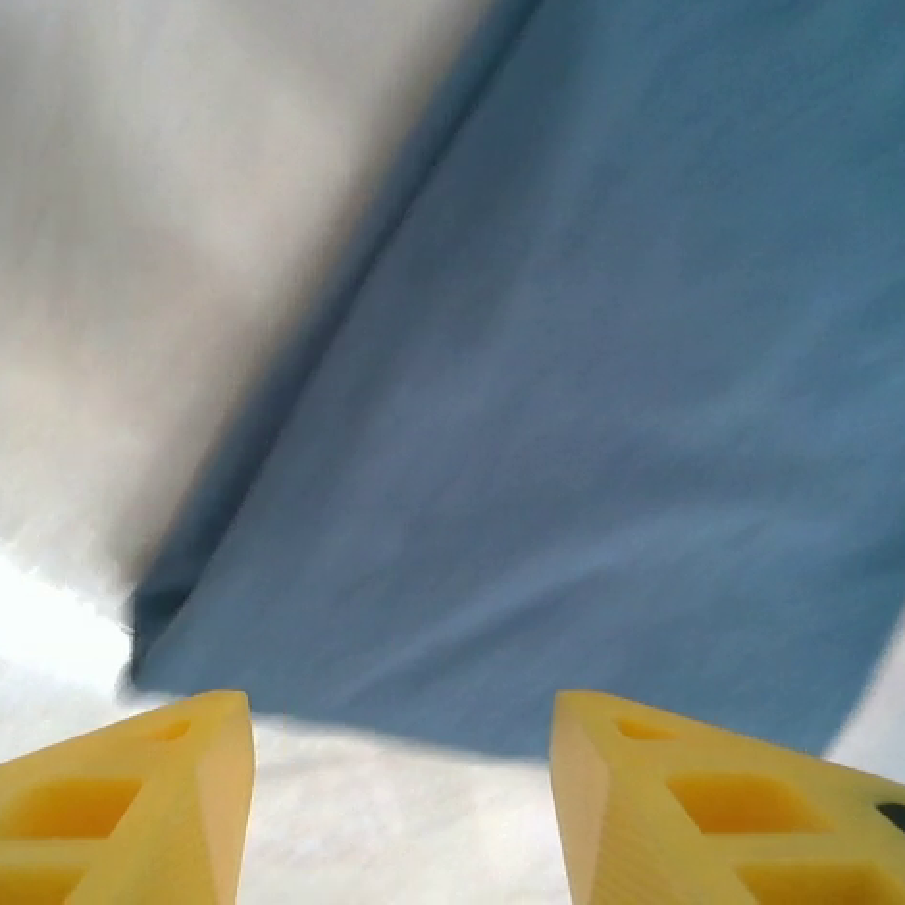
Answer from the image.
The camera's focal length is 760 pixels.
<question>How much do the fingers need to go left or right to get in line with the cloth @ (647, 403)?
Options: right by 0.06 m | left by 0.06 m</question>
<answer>right by 0.06 m</answer>
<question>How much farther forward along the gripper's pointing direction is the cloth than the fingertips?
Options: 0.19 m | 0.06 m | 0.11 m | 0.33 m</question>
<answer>0.11 m</answer>
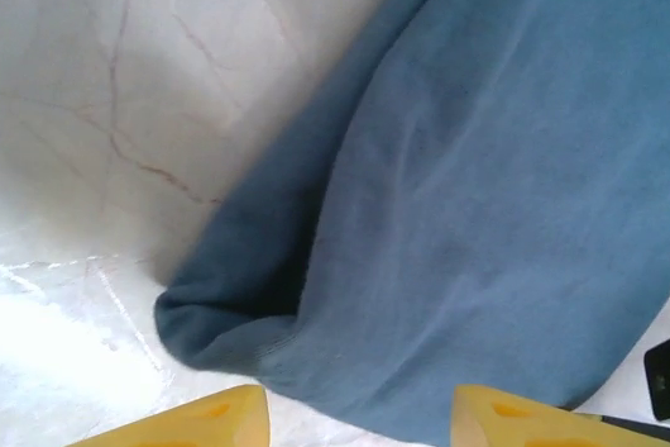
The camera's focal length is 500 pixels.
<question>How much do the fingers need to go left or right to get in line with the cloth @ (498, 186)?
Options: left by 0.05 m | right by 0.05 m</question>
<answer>right by 0.05 m</answer>
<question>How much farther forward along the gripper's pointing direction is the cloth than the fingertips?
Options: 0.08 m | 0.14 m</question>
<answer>0.08 m</answer>
